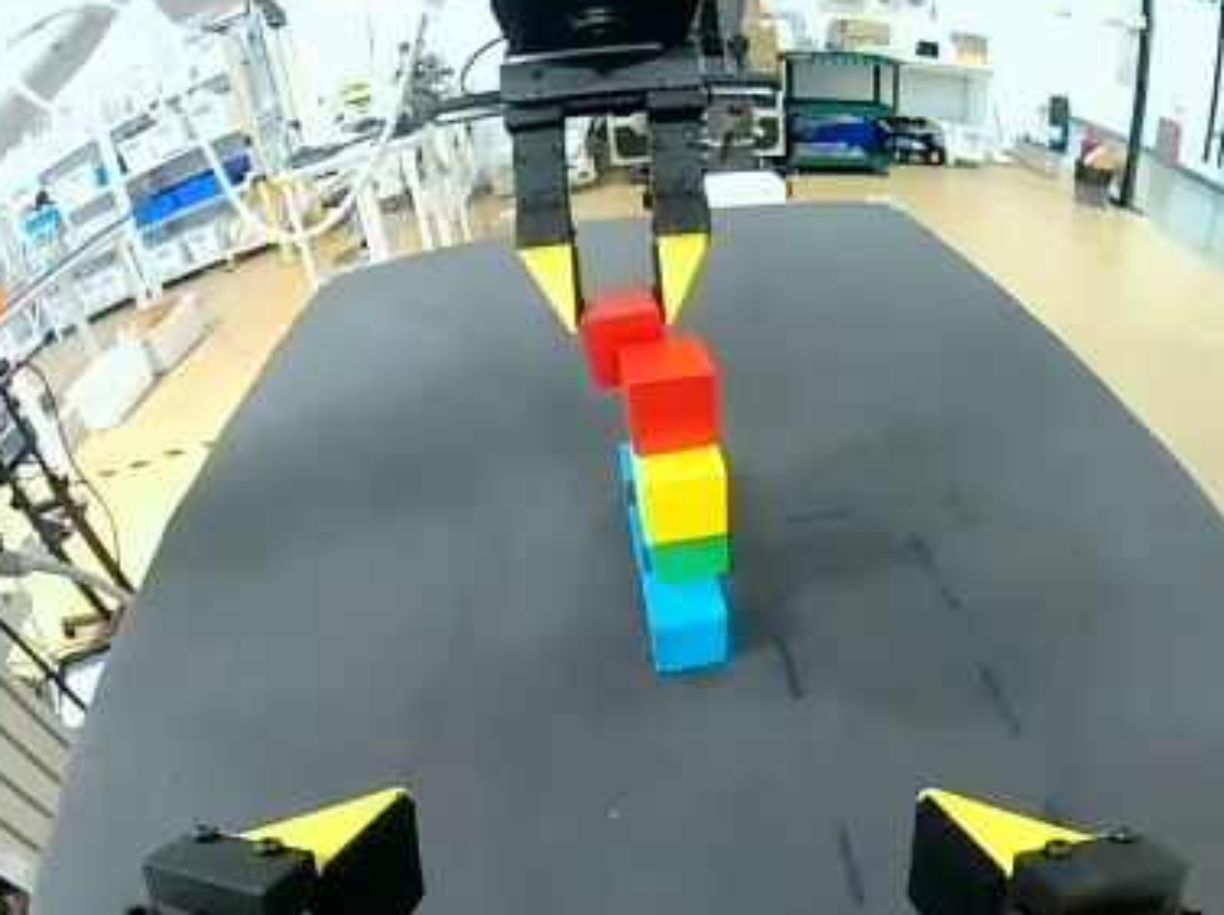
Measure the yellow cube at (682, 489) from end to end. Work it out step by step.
Real size ~ 3.2 cm
Edges: (677, 453), (690, 539)
Apparent size = sqrt((690 - 677)**2 + (539 - 453)**2) = 87 px
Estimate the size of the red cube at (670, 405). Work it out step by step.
Real size ~ 3.8 cm
Edges: (662, 343), (677, 449)
Apparent size = sqrt((677 - 662)**2 + (449 - 343)**2) = 107 px
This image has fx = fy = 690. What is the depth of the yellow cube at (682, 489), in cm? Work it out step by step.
Depth = focal length * real size / apparent size = 690 * 3.2 / 87 = 25.4 cm
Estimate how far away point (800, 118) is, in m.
3.327
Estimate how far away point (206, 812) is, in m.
0.236
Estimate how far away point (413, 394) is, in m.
0.457
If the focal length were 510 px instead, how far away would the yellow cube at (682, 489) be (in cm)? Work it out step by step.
Depth = focal length * real size / apparent size = 510 * 3.2 / 87 = 18.8 cm
